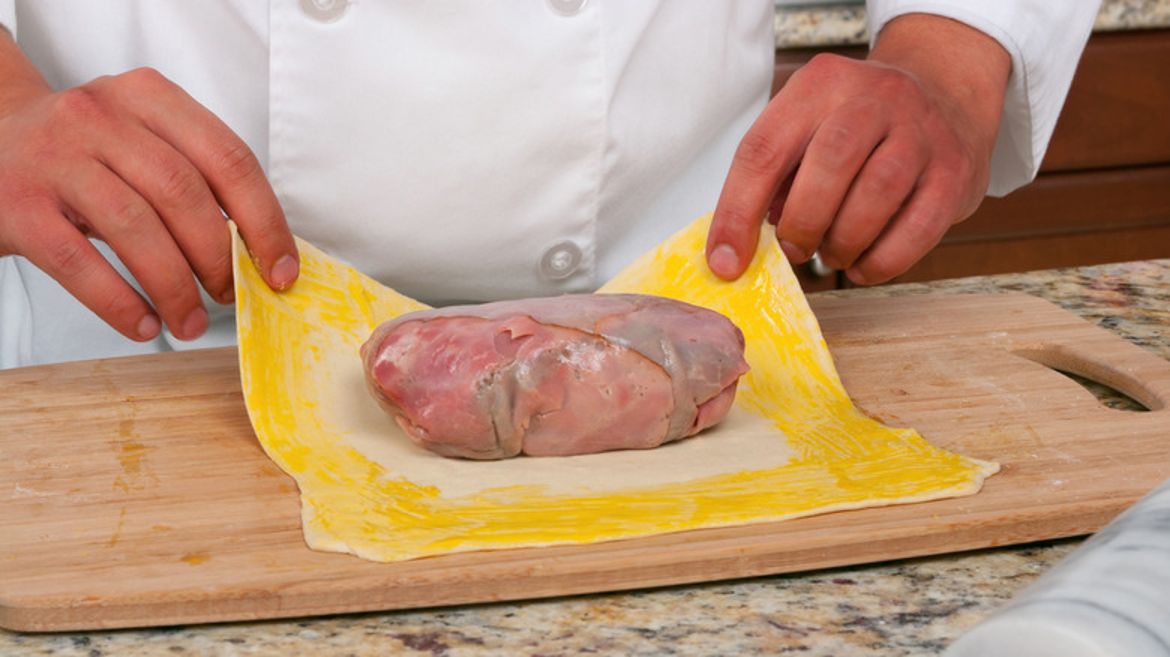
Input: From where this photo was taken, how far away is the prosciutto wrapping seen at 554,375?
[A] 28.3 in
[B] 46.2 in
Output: A
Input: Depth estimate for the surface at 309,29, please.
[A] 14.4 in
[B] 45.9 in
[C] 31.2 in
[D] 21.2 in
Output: C
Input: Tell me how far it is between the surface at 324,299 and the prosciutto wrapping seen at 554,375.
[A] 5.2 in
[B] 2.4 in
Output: A
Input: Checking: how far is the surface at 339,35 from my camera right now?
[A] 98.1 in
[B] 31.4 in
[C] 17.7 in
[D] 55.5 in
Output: B
